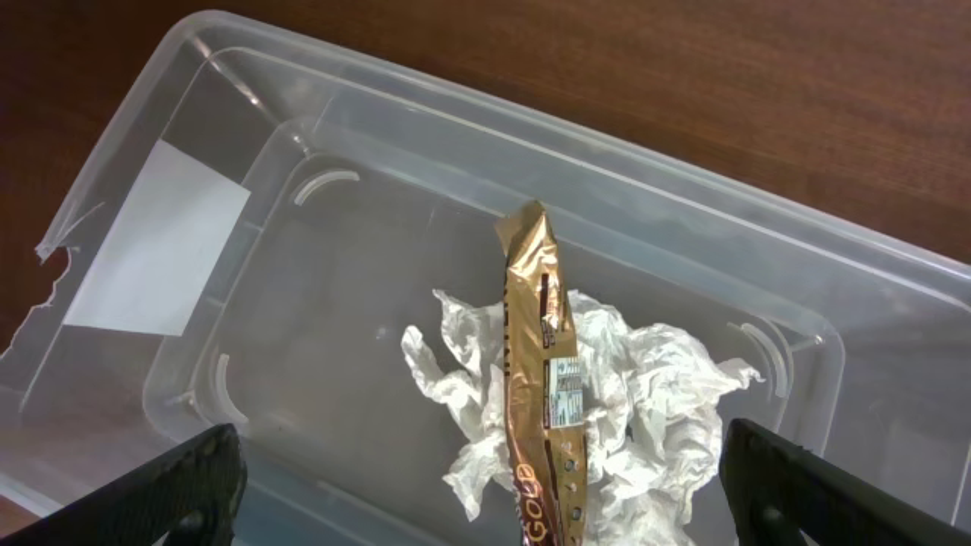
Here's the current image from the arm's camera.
Input: To get my fingers lined up with the white label seen at <149, 272>, which way and how far do I move sideways? No need to be exact. Answer in a sentence.
Output: To be in line with the white label seen at <149, 272>, the fingertips should slide 0.15 m left.
Input: Going 0.2 m along the direction the fingers point: short of the brown-and-gold wrapper still? (Y/N)
Output: N
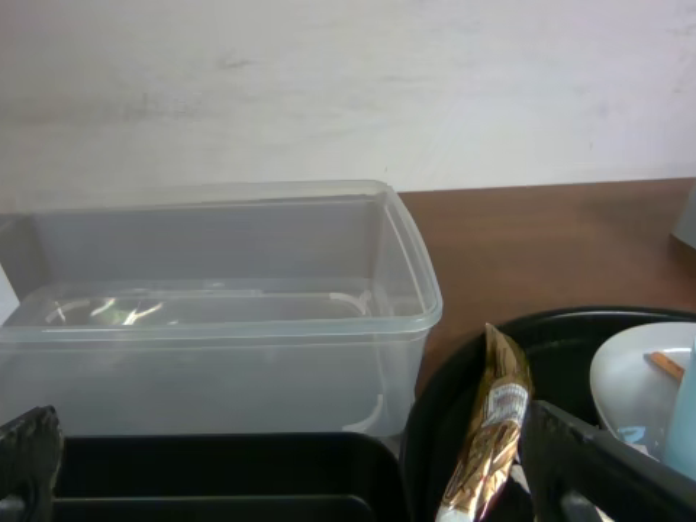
Input: To get my fingers lined up with the brown-and-gold wrapper, which way and how far do I move sideways? No need to be exact. Answer in a sentence.
Output: To be in line with the brown-and-gold wrapper, the fingertips should slide 0.13 m right.
Input: Going 0.071 m along the direction the fingers point: short of the brown-and-gold wrapper still? (Y/N)
Output: Y
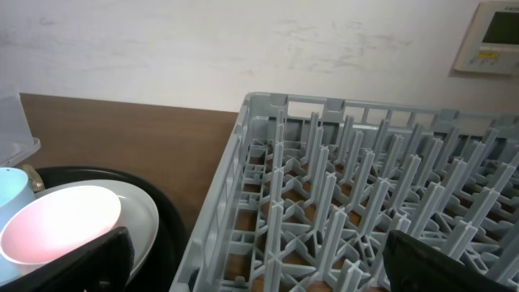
Input: To get my fingers lined up with the blue cup, which way and how far do I move sideways? No need to be exact. Answer in a sentence.
Output: To be in line with the blue cup, the fingertips should slide 0.20 m left.
Input: Going 0.2 m along the direction the fingers point: short of the blue cup still? (Y/N)
Output: N
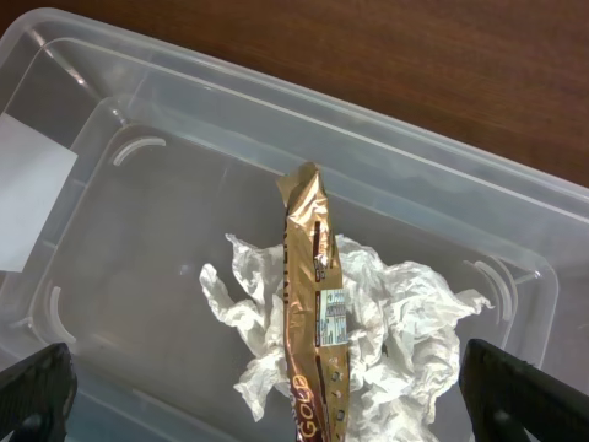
Input: To get my fingers lined up with the white label seen at <334, 337>, which way and how far do I move sideways? No need to be exact. Answer in a sentence.
Output: To be in line with the white label seen at <334, 337>, the fingertips should slide 0.03 m right.
Input: Going 0.05 m along the direction the fingers point: short of the brown-and-gold wrapper still? (Y/N)
Output: Y
